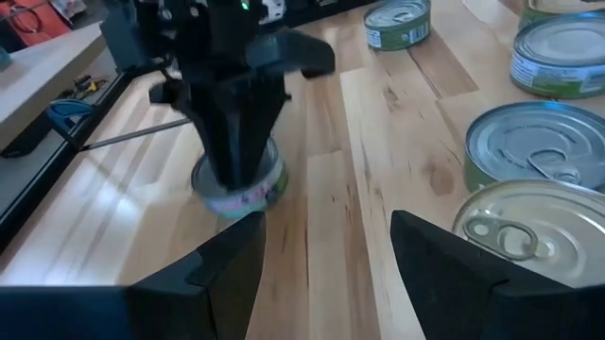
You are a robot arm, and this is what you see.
<question>Is the can at (398, 20) closer to the image's right edge than to its left edge?</question>
<answer>yes</answer>
<question>Which half of the photo would a careless crop have to discard to lose the can at (398, 20), left or right?</question>
<answer>right</answer>
